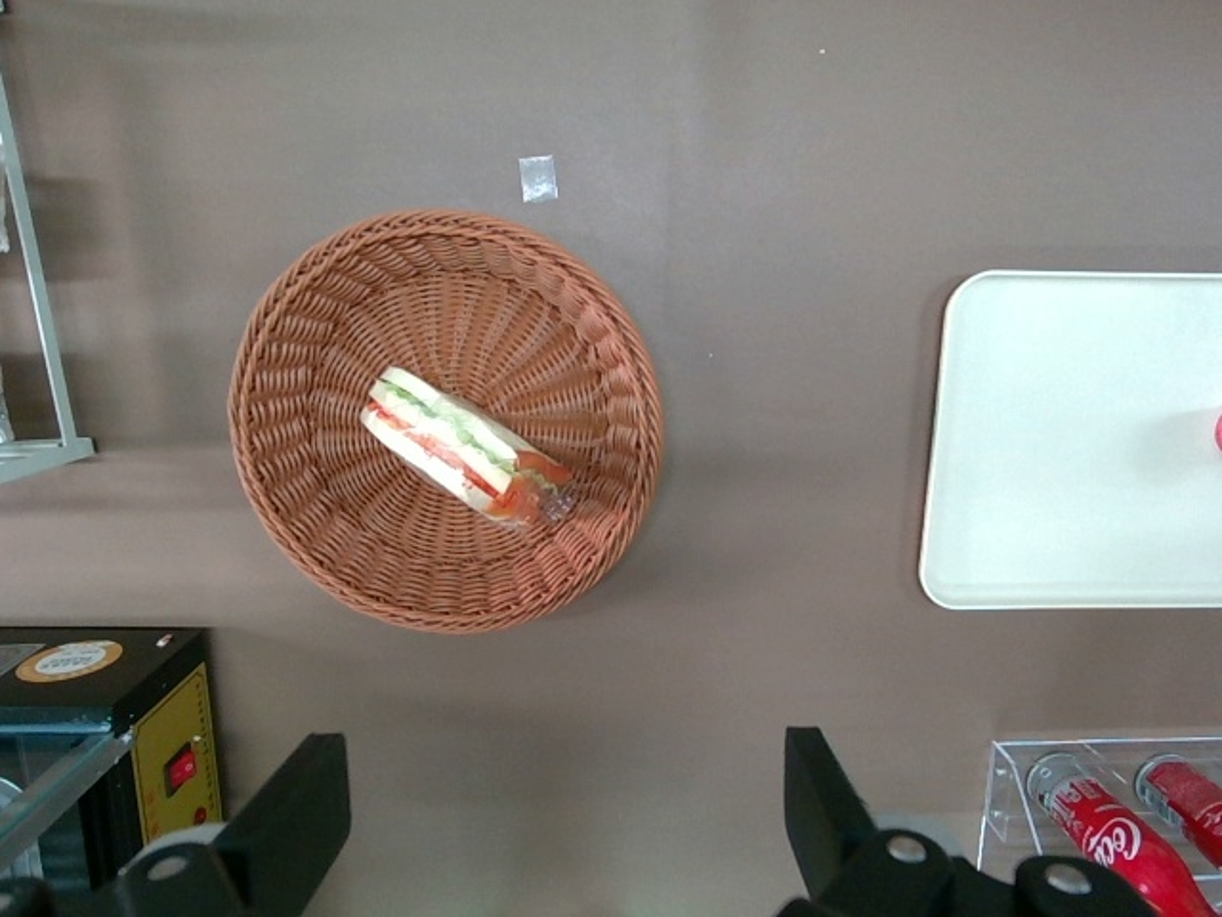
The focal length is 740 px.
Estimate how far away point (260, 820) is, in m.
0.112
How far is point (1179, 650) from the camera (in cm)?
61.8
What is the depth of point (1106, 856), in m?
0.541
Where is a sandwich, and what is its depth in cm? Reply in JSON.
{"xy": [463, 449], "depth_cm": 46.0}
